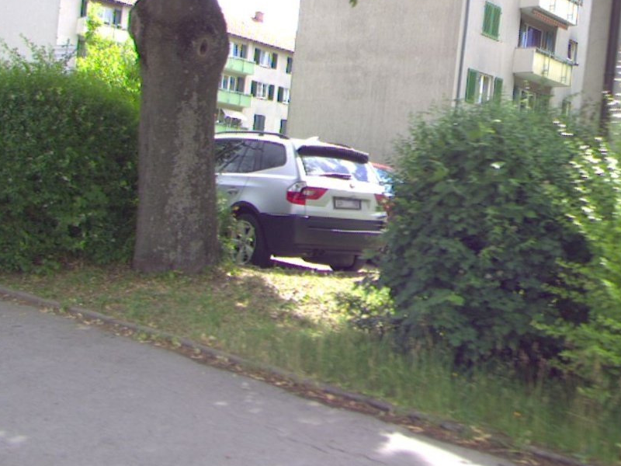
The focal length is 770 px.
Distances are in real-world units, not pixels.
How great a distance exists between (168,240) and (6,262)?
145 cm

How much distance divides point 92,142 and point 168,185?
100cm

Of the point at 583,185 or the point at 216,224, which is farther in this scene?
the point at 216,224

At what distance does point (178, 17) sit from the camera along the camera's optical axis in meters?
7.48

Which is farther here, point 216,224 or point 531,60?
point 531,60

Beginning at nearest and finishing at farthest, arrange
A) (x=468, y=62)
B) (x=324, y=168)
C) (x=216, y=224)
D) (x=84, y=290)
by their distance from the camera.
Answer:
(x=84, y=290)
(x=216, y=224)
(x=324, y=168)
(x=468, y=62)

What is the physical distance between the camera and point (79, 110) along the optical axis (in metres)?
8.20

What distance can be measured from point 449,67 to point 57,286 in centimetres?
2452

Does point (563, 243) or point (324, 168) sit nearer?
point (563, 243)

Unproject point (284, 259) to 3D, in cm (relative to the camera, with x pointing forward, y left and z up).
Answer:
(912, 27, -29)

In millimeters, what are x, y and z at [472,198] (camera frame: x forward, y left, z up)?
(5102, -1101, 225)

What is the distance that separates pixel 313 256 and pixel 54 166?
285cm

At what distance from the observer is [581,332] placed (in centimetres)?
481

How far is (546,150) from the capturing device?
17.5 ft

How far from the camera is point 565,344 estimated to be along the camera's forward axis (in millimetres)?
5072

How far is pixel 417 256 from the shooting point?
209 inches

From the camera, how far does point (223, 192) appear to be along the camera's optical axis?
9.57m

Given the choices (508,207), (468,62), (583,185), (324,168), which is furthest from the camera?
(468,62)

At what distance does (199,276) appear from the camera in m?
7.70

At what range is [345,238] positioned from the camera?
353 inches

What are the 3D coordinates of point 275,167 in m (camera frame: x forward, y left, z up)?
(9.16, 0.38, 0.75)

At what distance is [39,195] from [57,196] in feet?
0.50

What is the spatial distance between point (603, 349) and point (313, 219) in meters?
4.75
